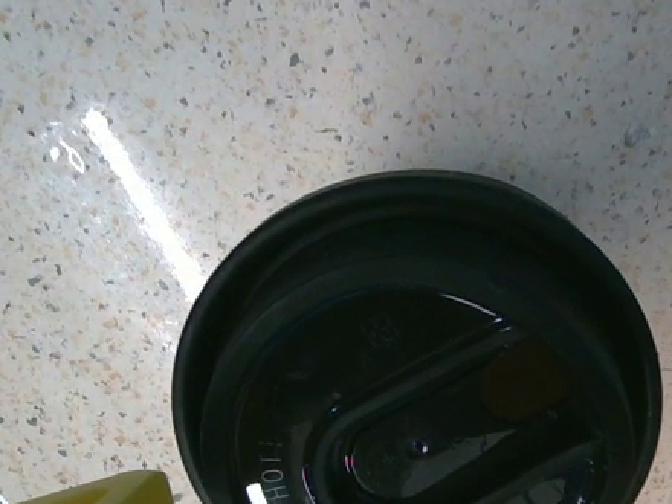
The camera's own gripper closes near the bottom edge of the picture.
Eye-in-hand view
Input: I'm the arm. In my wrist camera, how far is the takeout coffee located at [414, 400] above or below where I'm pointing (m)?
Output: Looks like 0.011 metres up.
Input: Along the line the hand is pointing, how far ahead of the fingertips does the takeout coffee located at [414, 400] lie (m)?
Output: 0.010 metres more.
